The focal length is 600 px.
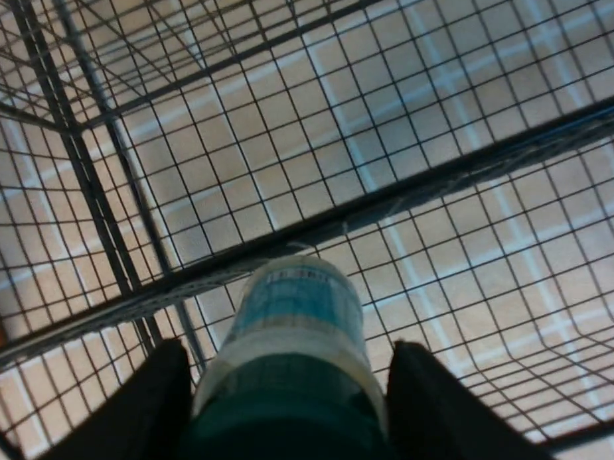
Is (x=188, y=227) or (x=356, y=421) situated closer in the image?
(x=356, y=421)

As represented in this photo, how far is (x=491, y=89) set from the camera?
27.2 centimetres

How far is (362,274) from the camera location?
275 millimetres

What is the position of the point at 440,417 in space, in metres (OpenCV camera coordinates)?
(0.019, 0.027, 0.087)

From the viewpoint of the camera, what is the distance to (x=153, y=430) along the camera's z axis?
0.085 metres

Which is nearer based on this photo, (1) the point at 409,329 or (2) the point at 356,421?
(2) the point at 356,421

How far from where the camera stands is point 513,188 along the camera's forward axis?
0.889 feet

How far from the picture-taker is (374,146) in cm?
27.4

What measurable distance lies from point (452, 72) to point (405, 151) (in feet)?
0.133

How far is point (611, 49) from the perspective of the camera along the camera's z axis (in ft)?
0.878

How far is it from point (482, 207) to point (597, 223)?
4.9 cm

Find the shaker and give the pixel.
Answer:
[294,336]

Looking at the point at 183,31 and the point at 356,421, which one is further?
the point at 183,31

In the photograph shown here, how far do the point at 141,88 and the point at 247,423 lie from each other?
23.0 centimetres

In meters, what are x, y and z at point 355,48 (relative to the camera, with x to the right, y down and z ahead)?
(0.022, -0.083, 0.276)

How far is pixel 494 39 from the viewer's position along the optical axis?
272mm

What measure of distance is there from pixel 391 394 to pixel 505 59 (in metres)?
0.204

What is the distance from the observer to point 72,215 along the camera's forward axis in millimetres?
285
